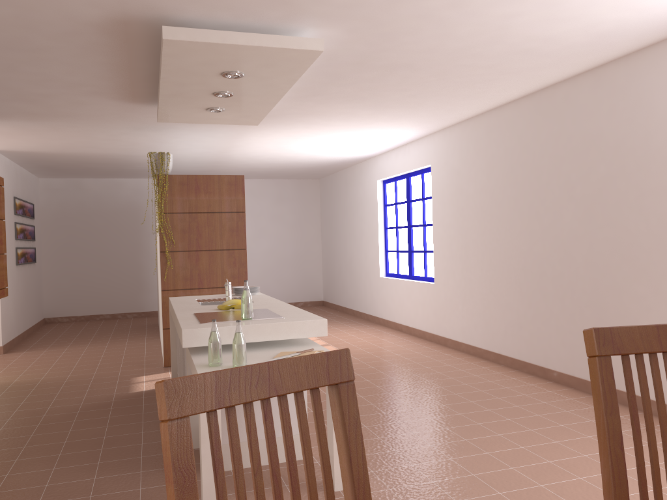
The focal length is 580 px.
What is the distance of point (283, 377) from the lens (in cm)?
92

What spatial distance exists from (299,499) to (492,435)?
302 centimetres

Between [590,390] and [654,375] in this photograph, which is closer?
[654,375]

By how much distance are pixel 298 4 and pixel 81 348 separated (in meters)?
5.80

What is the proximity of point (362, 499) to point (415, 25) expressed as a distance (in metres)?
3.00

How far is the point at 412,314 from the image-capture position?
24.8 feet

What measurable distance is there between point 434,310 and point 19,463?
473cm

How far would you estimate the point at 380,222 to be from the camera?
8572mm

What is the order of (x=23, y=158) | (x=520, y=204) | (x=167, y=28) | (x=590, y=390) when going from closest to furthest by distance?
(x=167, y=28)
(x=590, y=390)
(x=520, y=204)
(x=23, y=158)

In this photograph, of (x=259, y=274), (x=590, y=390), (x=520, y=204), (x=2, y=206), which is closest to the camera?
(x=590, y=390)

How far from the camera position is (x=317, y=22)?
3.28 meters

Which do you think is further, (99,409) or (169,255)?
(169,255)

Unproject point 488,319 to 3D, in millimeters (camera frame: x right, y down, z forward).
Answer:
(1569, 710, 5857)

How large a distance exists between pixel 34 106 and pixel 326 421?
364cm

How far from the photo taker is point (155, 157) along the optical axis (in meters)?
5.92

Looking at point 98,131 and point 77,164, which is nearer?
point 98,131

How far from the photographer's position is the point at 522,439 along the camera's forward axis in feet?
11.6

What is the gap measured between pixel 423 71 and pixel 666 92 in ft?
5.32

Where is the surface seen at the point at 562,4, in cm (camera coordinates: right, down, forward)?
(125, -133, 314)

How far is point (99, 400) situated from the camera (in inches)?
187

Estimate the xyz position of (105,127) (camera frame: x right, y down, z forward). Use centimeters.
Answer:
(-235, -126, 596)

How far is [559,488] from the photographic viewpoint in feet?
9.31

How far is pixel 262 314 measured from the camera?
11.9ft
